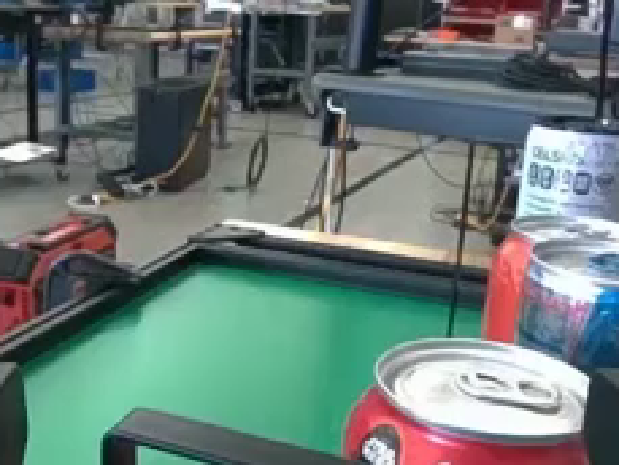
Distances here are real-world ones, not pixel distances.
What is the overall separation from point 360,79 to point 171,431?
1.106 meters

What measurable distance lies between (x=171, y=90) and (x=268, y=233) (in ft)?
10.757

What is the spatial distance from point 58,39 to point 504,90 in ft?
11.221

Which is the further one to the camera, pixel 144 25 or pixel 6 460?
pixel 144 25

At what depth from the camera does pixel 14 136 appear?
14.242ft

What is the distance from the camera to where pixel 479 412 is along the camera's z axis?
195 millimetres

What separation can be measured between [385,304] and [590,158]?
36.4 centimetres

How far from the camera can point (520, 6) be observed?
4150mm

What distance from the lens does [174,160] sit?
4.090 meters

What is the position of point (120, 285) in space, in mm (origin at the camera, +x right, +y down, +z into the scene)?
(-161, 44, 725)

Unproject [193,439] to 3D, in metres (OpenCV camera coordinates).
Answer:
(-0.021, 0.037, 0.153)

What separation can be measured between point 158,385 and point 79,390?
5.3 centimetres

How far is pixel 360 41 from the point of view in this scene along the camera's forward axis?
1247 millimetres

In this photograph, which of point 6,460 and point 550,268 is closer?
point 6,460

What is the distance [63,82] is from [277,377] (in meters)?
3.918

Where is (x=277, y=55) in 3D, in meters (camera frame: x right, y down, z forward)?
(-0.193, -0.972, 4.840)

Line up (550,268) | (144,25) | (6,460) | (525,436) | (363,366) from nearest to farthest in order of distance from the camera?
(6,460), (525,436), (550,268), (363,366), (144,25)

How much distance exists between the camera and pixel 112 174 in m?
3.980

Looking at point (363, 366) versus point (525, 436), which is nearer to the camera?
point (525, 436)

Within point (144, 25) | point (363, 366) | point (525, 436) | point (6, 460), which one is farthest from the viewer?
point (144, 25)

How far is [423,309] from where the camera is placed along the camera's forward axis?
0.765 metres

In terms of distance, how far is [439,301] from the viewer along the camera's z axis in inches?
31.18

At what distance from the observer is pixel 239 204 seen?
380.3cm
